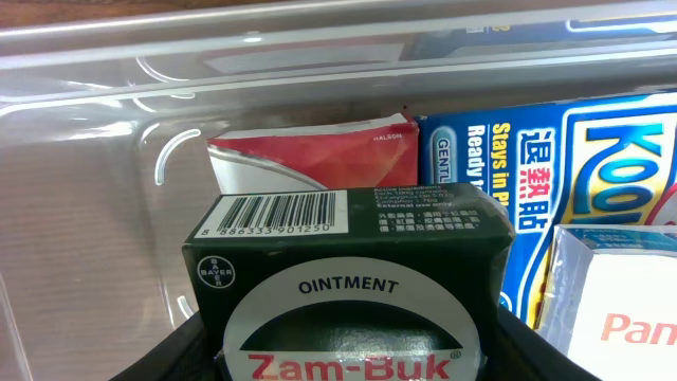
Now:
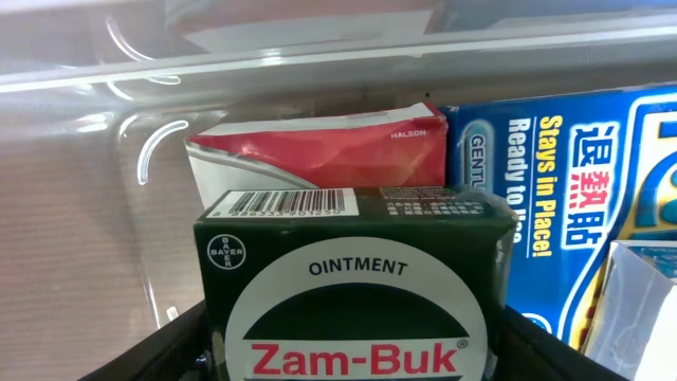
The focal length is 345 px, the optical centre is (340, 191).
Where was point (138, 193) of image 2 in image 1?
[154, 193]
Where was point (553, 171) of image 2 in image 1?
[505, 168]
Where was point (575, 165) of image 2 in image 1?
[523, 163]
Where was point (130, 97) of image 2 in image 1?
[152, 110]
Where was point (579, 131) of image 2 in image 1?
[524, 135]
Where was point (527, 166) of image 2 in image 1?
[484, 164]
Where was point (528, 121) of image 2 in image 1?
[483, 127]
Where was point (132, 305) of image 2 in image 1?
[146, 295]
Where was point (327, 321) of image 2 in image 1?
moved
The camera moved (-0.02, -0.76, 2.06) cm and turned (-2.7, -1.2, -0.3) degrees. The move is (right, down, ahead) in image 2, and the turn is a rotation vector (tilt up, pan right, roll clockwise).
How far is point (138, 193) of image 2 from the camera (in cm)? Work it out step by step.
Same point in image 1: (154, 193)
Lens distortion: small
Corrected for the turn = (154, 193) rotated by (2.7, 1.2, 0.3) degrees = (163, 176)
Shift in x = 163 - 138 = 25 px
Pixels from centre = 163 - 340 = -177 px
Depth = (focal length * move right - pixels from centre * move ahead) / shift = (345 * (-0.02) - (-177) * 2.06) / 25 = (-6.9 - (-364.62)) / 25 = 357.72 / 25 = 14.3 cm
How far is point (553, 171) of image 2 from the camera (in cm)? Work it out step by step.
Same point in image 1: (505, 168)
Lens distortion: small
Corrected for the turn = (505, 168) rotated by (2.7, 1.2, 0.3) degrees = (515, 152)
Shift in x = 515 - 553 = -38 px
Pixels from centre = 515 - 340 = 175 px
Depth = (focal length * move right - pixels from centre * move ahead) / shift = (345 * (-0.02) - 175 * 2.06) / (-38) = (-6.9 - 360.5) / (-38) = -367.4 / (-38) = 9.7 cm
